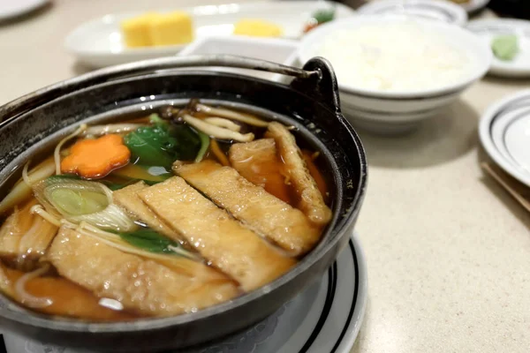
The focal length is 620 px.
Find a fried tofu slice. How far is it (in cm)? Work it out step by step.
Location: (135, 276)
Edges: (49, 253), (238, 294)
Size in the image = √((238 - 49)² + (294 - 253)²) = 193 px
Physical size ≈ 8.2 cm
Distance from the camera = focal length · physical size / size in the image = 620 · 8.2 / 193 = 26.3 cm
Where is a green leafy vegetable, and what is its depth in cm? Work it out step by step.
Location: (162, 143)
Edges: (125, 144), (200, 143)
Size in the image = √((200 - 125)² + (144 - 143)²) = 75 px
Physical size ≈ 4.0 cm
Distance from the camera = focal length · physical size / size in the image = 620 · 4.0 / 75 = 33.1 cm
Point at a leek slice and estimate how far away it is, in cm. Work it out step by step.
Location: (82, 203)
Edges: (34, 184), (136, 225)
Size in the image = √((136 - 34)² + (225 - 184)²) = 110 px
Physical size ≈ 5.3 cm
Distance from the camera = focal length · physical size / size in the image = 620 · 5.3 / 110 = 29.9 cm
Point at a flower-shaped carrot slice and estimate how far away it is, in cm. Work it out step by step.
Location: (96, 156)
Edges: (61, 166), (128, 148)
Size in the image = √((128 - 61)² + (166 - 148)²) = 69 px
Physical size ≈ 3.6 cm
Distance from the camera = focal length · physical size / size in the image = 620 · 3.6 / 69 = 32.3 cm
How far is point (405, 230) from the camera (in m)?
0.360
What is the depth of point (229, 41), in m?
0.462
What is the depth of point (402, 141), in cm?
43.1
